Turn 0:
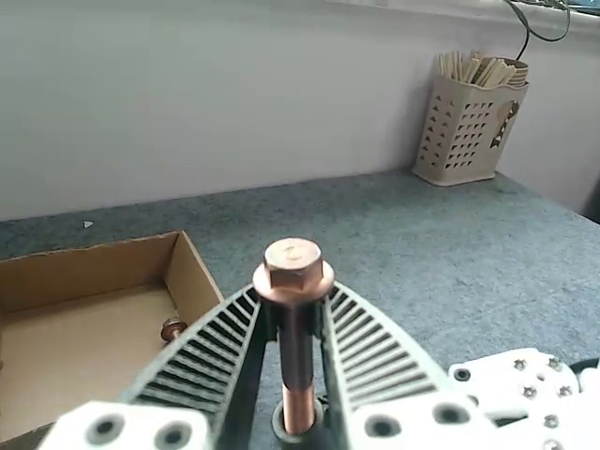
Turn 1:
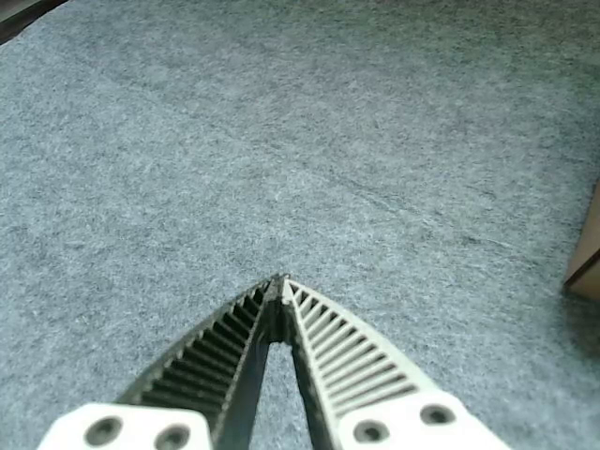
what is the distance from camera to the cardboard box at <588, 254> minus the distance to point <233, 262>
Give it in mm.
roughly -42 millimetres
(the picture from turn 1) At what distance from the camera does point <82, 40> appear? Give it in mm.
roughly 367 millimetres
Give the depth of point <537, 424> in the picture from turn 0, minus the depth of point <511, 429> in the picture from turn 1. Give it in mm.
-54 millimetres
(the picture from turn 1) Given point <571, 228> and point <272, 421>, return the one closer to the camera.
point <272, 421>
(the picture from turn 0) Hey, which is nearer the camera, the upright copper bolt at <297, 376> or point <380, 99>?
the upright copper bolt at <297, 376>
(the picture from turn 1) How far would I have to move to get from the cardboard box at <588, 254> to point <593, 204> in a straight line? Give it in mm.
roughly 49 millimetres
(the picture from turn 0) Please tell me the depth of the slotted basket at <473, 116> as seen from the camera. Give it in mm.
roughly 612 millimetres
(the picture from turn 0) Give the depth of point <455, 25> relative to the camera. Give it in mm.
roughly 602 millimetres
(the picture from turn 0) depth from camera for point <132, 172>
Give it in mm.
roughly 483 millimetres
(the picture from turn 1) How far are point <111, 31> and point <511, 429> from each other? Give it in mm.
roughly 408 millimetres
